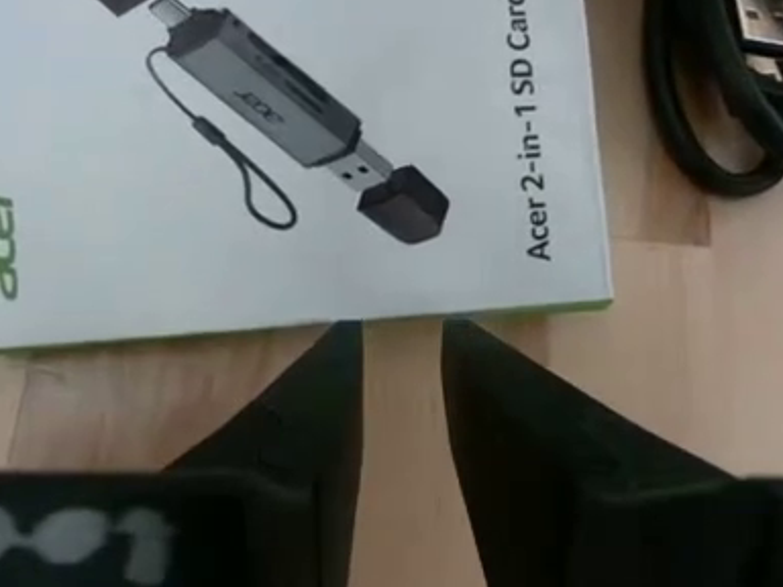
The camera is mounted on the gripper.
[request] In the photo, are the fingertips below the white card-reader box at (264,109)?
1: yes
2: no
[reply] 1
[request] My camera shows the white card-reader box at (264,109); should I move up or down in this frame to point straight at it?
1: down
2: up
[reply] 2
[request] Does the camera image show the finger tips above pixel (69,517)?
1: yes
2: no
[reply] 1
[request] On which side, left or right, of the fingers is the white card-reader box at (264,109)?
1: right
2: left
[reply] 2
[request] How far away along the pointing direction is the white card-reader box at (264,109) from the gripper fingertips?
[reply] 8 millimetres.
